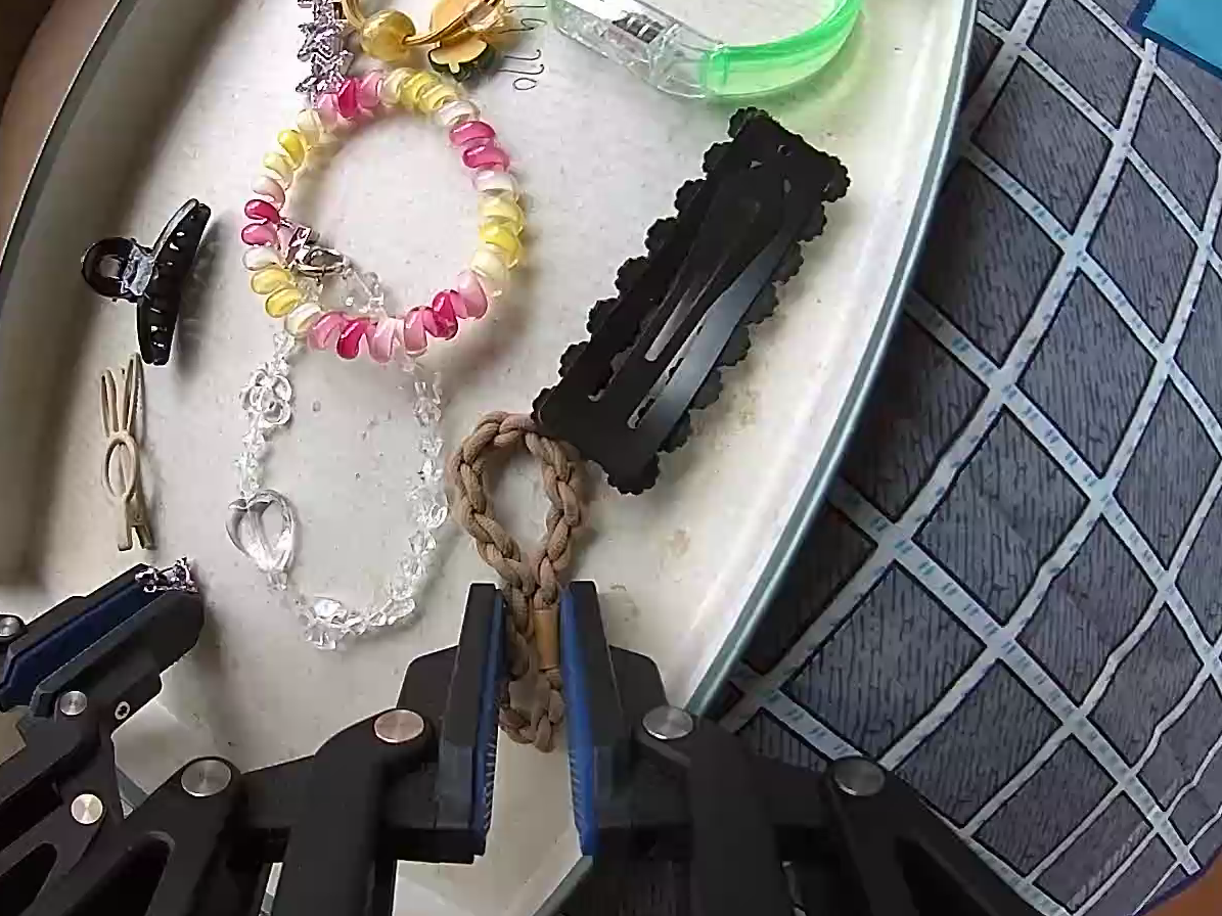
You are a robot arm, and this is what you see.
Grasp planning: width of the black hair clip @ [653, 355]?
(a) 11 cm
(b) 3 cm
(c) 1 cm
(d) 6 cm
(b)
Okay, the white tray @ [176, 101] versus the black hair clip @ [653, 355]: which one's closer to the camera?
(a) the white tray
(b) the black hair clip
(b)
